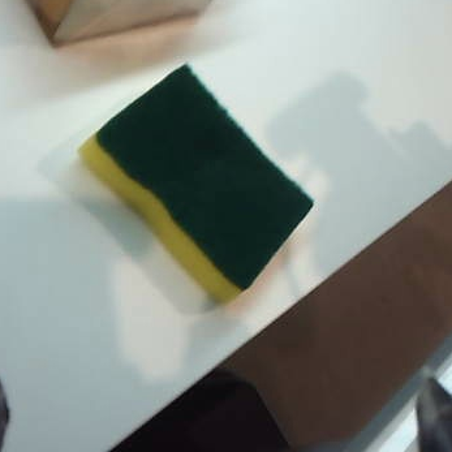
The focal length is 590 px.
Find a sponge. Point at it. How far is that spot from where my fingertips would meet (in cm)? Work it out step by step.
Where the fingertips would meet: pixel (210, 399), depth ≈ 9.5 cm
Sponge: pixel (180, 160), depth ≈ 28.5 cm
Forward = object depth − fingertip depth = 28.5 − 9.5 = 19.0 cm
Right of the fingertips ≈ -3.3 cm
Down from the fingertips ≈ -3.8 cm
Straight-line distance = √(forward² + right² + down²) = √(19.0² + (-3.3)² + (-3.8)²) = 19.7 cm
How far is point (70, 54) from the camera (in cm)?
30.7
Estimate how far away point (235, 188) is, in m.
0.295
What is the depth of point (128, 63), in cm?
32.3
